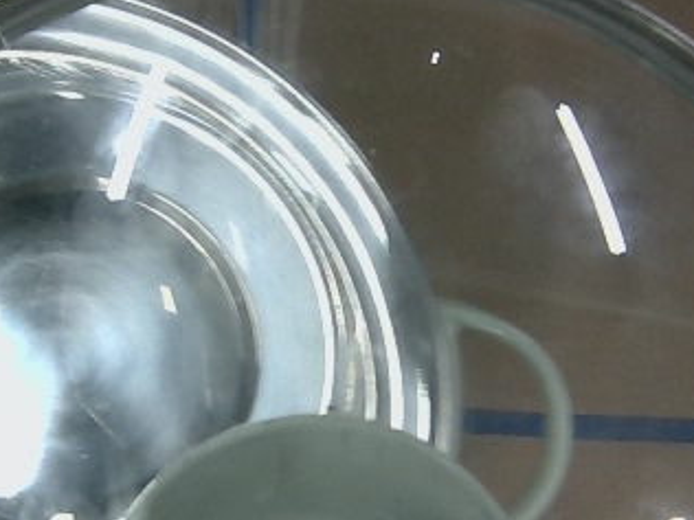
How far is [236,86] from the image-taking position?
0.797 feet

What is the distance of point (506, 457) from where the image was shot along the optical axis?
41.7cm

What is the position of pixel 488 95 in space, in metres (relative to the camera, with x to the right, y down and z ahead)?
(0.054, -0.063, 0.400)

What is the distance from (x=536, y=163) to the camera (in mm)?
406

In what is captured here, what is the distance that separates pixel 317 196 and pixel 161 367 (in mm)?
73

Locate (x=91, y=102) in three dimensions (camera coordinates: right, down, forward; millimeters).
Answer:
(-62, -38, 242)

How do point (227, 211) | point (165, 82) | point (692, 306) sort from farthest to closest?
point (692, 306) > point (227, 211) > point (165, 82)

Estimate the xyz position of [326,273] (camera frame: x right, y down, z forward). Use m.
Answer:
(-0.006, 0.004, 0.293)

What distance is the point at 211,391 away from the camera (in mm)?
307

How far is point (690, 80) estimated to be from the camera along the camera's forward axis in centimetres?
20.3

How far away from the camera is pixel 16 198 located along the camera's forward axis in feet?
0.878

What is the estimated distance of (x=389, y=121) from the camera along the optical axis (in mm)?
399

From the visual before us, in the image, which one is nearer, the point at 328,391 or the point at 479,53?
the point at 328,391

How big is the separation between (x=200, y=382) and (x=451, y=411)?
0.244 feet

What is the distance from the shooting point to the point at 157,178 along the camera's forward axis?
28.0 cm

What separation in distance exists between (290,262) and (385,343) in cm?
3.6

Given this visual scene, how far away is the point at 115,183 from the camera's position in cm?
27.8

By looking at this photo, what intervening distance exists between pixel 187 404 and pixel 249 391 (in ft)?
0.063

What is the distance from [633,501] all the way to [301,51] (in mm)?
222

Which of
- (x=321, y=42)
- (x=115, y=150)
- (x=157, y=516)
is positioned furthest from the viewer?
(x=321, y=42)

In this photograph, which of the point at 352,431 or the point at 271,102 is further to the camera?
the point at 271,102

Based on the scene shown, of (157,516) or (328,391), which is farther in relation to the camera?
(328,391)

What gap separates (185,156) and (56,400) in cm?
8.3
